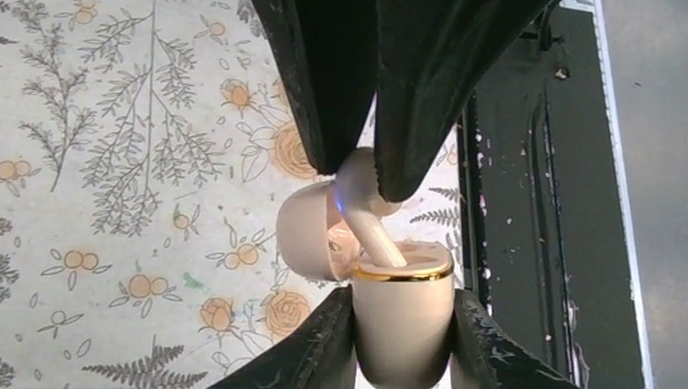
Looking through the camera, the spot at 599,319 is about 0.38 m away.
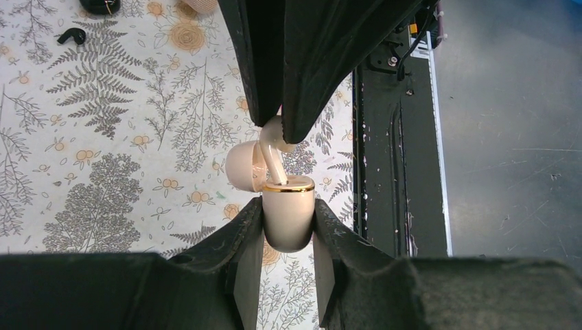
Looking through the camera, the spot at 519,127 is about 0.49 m away.
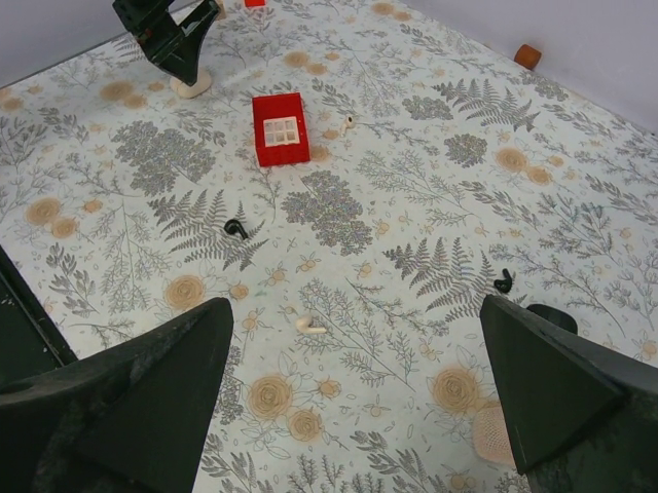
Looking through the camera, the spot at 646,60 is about 0.55 m away.
